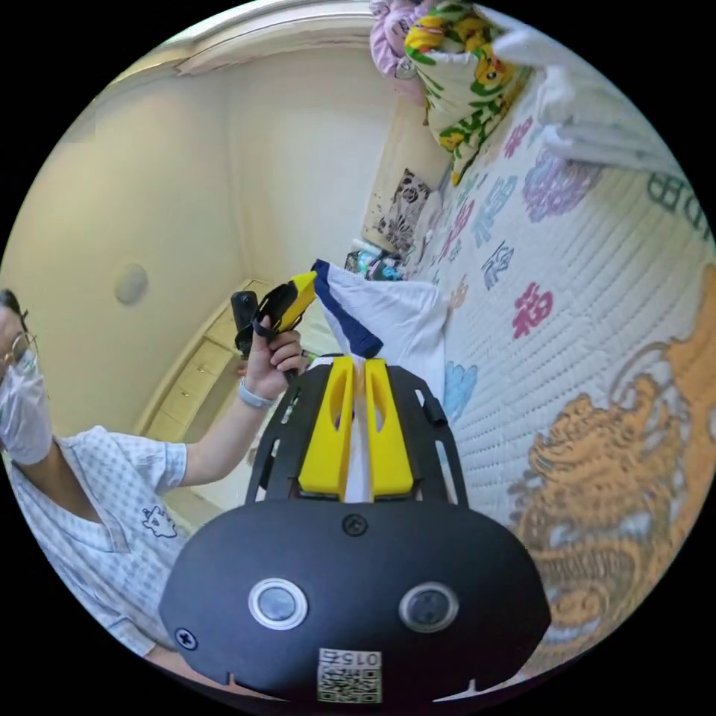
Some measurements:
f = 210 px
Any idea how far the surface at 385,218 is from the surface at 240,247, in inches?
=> 104.8 in or so.
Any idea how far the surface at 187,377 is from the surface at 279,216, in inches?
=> 109.0 in or so.
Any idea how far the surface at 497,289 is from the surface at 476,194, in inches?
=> 16.9 in or so.
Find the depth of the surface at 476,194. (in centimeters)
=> Roughly 38.3 cm.
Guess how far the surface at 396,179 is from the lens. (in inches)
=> I'd estimate 55.3 in.
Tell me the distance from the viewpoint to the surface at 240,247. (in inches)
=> 116.0 in.
